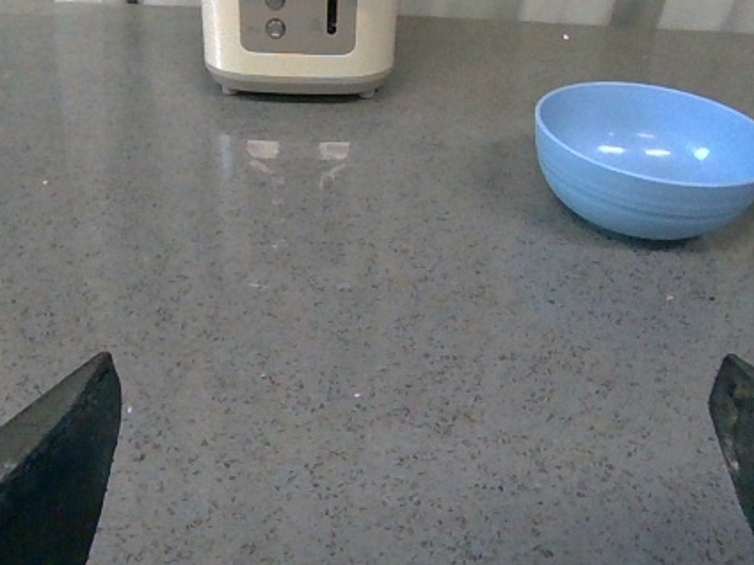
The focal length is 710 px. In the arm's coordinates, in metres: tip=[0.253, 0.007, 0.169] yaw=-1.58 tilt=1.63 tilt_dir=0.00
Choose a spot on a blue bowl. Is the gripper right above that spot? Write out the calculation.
Blue bowl: at (660, 157)
Going straight down, the gripper lands: below the image
Gap right in the image ≈ 0.211 m
Gap up in the image ≈ 0.372 m
Image right, in the arm's axes = (cos(yaw), sin(yaw)) = (cos(-1.58), sin(-1.58)) = (-0.009, -1.000)
Image up, in the arm's axes = (-sin(yaw), cos(yaw)) = (1.000, -0.009)
Move = gap right × image right + gap up × image up = 0.211 × (-0.009, -1.000) + 0.372 × (1.000, -0.009) = (0.370, -0.214) m
Target = tip + move = (0.253, 0.007) + (0.370, -0.214) = (0.623, -0.207) m
Length of the move = √(0.370² + (-0.214)²) = 0.427 m
Lined up (within 0.02 m)? 0.427 ≥ 0.02, so no
